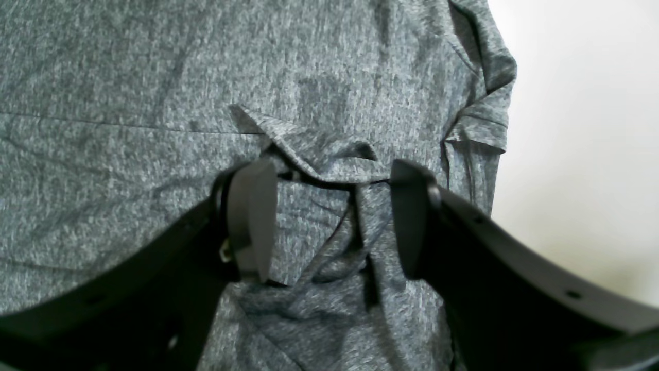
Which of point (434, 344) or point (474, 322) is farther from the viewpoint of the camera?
point (434, 344)

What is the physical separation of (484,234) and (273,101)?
16.3 cm

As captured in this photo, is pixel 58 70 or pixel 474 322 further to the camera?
pixel 58 70

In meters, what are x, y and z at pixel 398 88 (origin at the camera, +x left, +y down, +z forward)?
(-0.050, -0.073, 0.211)

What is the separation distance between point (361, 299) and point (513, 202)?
15.5cm

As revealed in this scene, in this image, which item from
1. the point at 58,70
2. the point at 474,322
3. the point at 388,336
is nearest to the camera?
the point at 474,322

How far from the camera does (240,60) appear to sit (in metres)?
0.187

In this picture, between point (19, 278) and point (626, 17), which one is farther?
point (626, 17)

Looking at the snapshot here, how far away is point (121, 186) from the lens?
0.178 m

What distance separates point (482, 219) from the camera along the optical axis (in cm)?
7.5

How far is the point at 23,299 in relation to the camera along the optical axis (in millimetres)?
173

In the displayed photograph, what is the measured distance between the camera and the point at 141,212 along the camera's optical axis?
0.597 ft

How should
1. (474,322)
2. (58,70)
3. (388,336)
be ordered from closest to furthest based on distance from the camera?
(474,322) < (58,70) < (388,336)

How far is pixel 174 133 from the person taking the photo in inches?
7.16

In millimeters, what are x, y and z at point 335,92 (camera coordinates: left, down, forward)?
(-3, -67, 202)

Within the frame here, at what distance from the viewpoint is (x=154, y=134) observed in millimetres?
179

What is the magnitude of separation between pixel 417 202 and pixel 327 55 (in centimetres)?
14.9

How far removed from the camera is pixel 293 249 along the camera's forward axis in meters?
0.203

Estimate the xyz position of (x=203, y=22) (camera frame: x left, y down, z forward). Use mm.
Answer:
(82, -105, 180)

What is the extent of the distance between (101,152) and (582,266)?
40.3 cm

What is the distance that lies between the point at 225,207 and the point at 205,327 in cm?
3.4

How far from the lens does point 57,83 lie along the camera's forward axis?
166 mm

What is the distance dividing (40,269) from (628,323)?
0.863 ft
